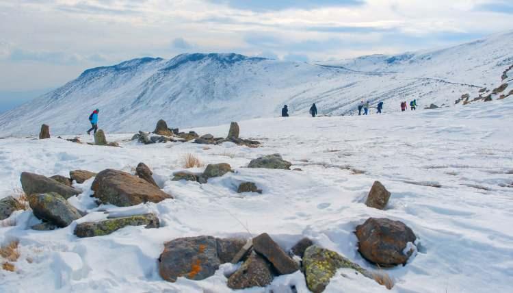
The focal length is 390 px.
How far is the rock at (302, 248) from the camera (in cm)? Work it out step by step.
Edges: (308, 238), (294, 255)
Physical size ≈ 30.7 cm
Size in pixels = sqrt((308 - 294)^2 + (255 - 238)^2) = 22 px
Distance = focal length * physical size / size in pixels = 390 * 30.7 / 22 = 544.2 cm
